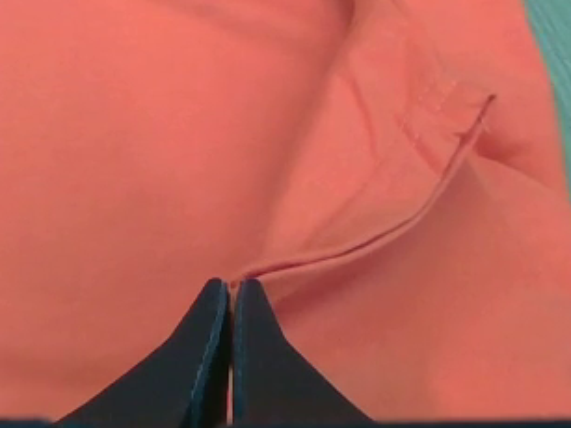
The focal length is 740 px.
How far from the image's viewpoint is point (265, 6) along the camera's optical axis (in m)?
0.321

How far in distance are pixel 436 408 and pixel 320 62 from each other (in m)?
0.148

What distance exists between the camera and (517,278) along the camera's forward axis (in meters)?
0.286

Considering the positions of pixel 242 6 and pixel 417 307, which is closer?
pixel 417 307

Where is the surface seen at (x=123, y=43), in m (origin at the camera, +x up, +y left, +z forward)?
(0.074, 0.071, 0.319)

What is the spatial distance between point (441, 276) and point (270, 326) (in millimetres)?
177

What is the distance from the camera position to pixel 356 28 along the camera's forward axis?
0.993 ft

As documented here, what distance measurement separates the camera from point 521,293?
284mm

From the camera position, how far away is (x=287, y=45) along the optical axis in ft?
1.041

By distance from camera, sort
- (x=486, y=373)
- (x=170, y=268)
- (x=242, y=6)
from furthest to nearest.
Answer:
(x=242, y=6) > (x=170, y=268) > (x=486, y=373)

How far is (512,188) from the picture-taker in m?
0.294

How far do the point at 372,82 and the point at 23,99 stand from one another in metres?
0.150

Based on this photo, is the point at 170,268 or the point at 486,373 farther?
the point at 170,268

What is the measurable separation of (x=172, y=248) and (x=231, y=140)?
2.03 inches

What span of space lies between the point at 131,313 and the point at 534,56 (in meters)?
0.197

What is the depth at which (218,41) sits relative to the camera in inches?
12.53

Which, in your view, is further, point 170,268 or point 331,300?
point 170,268

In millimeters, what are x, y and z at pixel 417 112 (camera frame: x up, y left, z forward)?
(39, -51, 285)

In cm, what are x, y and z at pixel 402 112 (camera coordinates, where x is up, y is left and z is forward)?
(3.9, -4.5, 28.6)

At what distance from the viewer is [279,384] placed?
0.093 meters

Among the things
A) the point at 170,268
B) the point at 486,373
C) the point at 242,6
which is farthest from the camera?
the point at 242,6

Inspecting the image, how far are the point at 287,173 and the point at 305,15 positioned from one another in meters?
0.077

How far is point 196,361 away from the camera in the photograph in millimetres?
101
